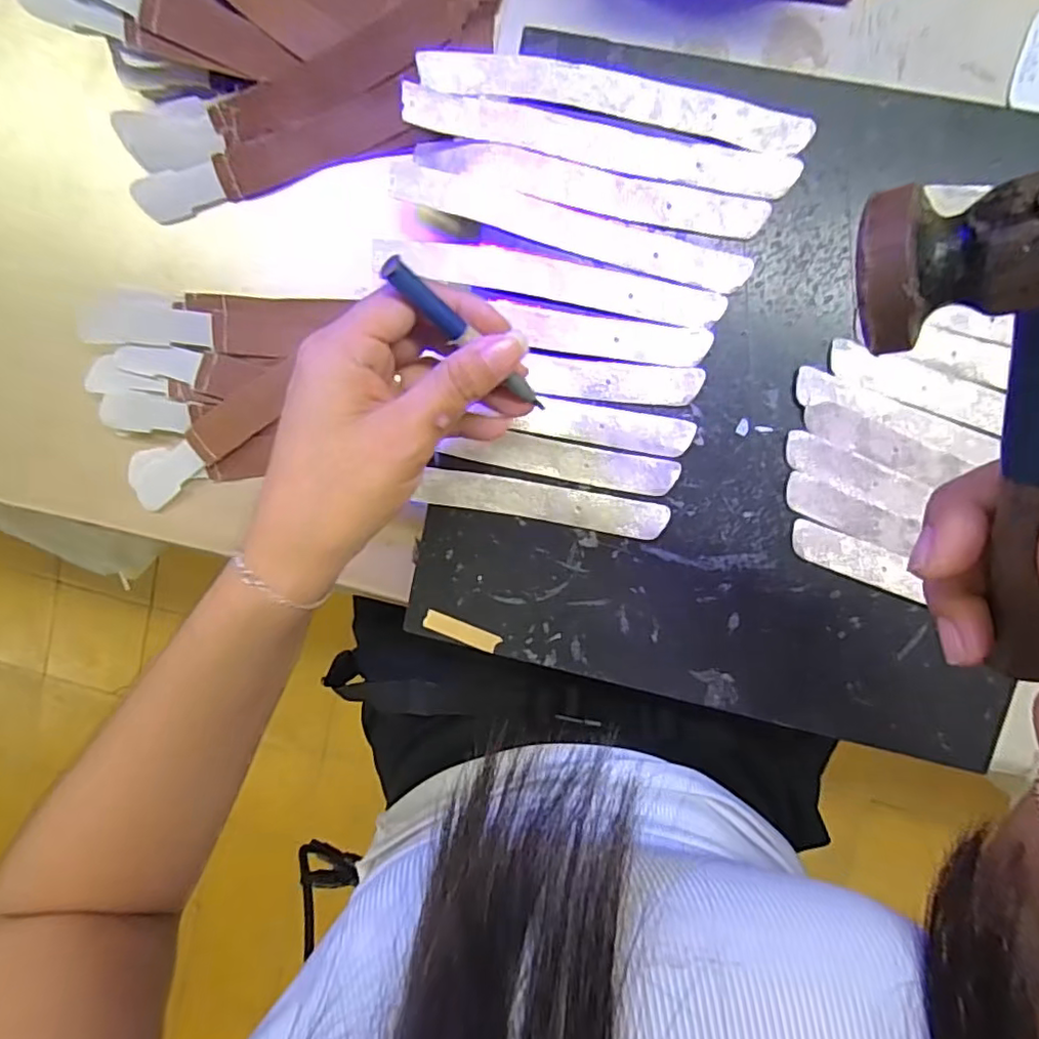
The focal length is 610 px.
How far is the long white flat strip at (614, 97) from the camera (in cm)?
29.3
